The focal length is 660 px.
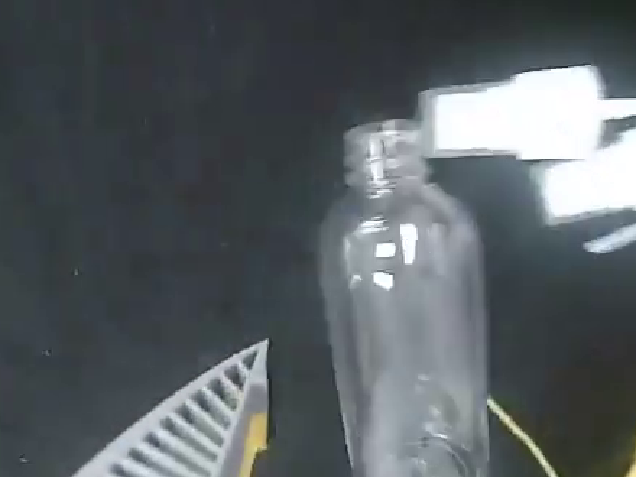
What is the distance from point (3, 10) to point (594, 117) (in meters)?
0.151

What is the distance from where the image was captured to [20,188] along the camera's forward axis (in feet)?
0.627

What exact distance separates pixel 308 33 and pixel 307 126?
0.024m

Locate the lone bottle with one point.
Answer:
(406,347)

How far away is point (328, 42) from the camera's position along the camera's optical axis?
0.174 metres

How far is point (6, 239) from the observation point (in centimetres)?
19.7

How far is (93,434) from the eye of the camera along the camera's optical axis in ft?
0.722

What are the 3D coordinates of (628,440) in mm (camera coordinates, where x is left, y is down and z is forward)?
(-103, 67, 214)

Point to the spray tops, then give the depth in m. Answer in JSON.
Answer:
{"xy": [512, 113], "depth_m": 0.166}

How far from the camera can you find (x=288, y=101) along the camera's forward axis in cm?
18.0

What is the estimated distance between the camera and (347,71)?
0.177 metres

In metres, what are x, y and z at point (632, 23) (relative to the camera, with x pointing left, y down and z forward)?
(-0.081, -0.055, 0.169)

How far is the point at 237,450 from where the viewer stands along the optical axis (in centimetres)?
10.5

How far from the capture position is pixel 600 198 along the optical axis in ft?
0.567

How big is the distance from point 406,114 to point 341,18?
0.030m

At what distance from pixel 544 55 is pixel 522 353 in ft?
0.294
